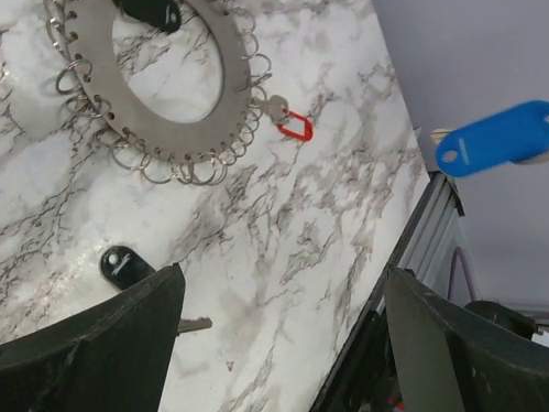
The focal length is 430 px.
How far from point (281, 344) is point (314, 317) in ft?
0.163

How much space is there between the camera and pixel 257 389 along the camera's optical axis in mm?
335

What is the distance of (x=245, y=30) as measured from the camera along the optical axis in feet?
1.144

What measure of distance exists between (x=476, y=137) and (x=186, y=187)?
0.630ft

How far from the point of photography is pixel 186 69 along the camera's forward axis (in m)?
0.304

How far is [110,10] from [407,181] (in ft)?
1.359

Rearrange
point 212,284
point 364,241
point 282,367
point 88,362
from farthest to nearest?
point 364,241, point 282,367, point 212,284, point 88,362

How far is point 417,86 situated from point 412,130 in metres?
0.067

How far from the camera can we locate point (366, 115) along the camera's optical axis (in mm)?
490

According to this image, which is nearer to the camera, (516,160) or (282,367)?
(516,160)

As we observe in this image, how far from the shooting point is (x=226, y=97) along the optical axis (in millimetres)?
323

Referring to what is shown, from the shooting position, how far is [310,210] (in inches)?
15.74

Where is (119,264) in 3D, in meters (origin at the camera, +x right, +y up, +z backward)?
(-0.090, -0.034, -0.254)

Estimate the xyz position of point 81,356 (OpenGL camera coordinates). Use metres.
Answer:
(-0.037, -0.029, -0.083)

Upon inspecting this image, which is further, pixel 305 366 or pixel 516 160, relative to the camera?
pixel 305 366

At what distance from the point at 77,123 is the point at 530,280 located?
731mm

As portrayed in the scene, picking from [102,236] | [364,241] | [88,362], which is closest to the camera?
[88,362]

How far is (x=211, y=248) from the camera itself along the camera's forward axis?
310 mm

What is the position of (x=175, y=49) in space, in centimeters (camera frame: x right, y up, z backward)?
(-6.6, 10.5, -29.8)

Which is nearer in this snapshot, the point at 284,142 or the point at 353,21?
the point at 284,142

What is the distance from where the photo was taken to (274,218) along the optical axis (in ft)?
1.187

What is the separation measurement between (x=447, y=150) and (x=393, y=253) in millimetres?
369

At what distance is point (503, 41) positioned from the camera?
505mm
